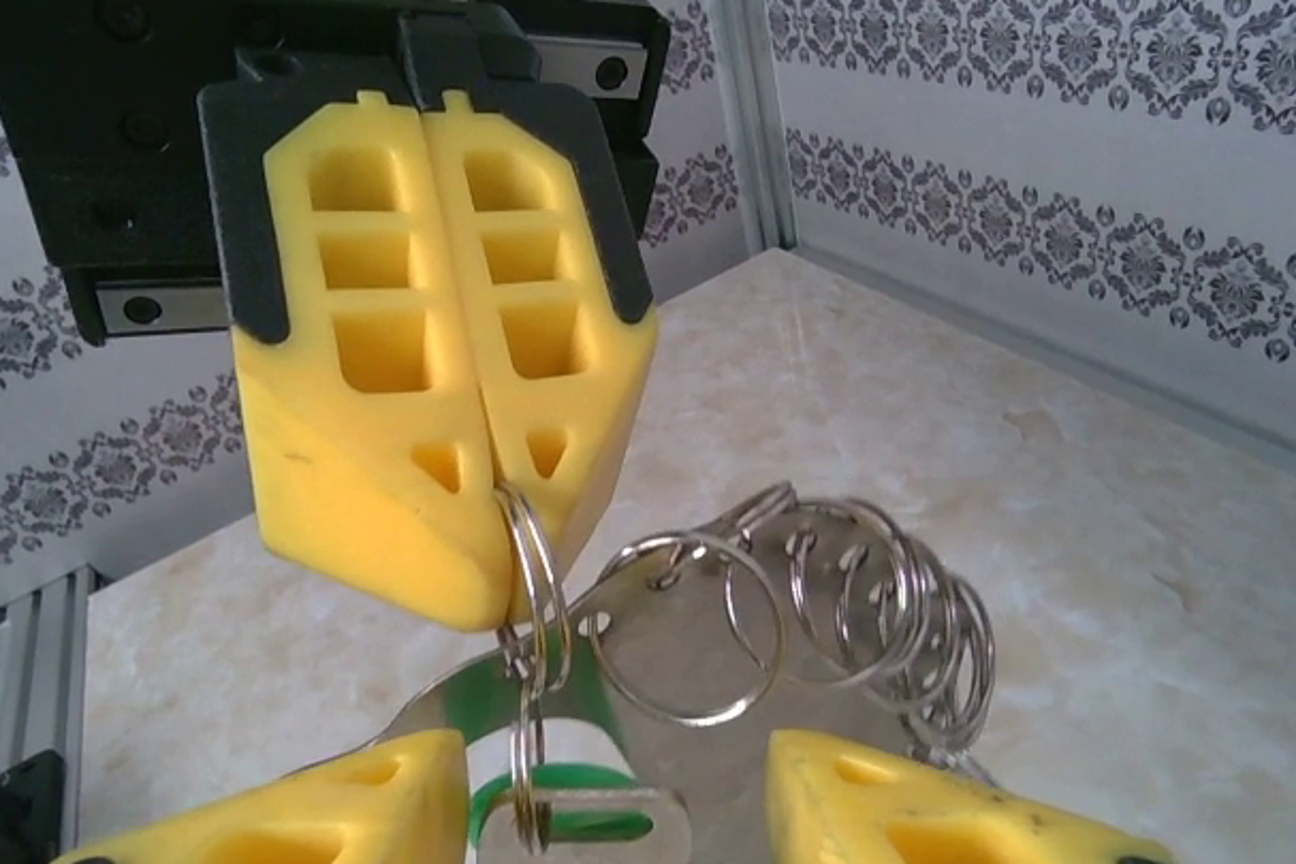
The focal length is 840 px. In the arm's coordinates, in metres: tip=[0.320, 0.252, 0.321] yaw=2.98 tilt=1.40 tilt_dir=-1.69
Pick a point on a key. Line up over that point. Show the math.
Key: at (577, 850)
Going straight down, the gripper lands at: (653, 851)
Error right in the image: about -0.009 m
Error up in the image: about 0.002 m
Image right, in the arm's axes = (cos(yaw), sin(yaw)) = (cos(2.98), sin(2.98)) = (-0.987, 0.161)
Image up, in the arm's axes = (-sin(yaw), cos(yaw)) = (-0.161, -0.987)
Move = error right * image right + error up * image up = -0.009 * (-0.987, 0.161) + 0.002 * (-0.161, -0.987) = (0.009, -0.003) m
New position = tip + move = (0.320, 0.252) + (0.009, -0.003) = (0.329, 0.249) m
Distance to move = sqrt(0.009^2 + (-0.003)^2) = 0.009 m
Already lined up (within 0.02 m)? 0.009 < 0.02, so yes
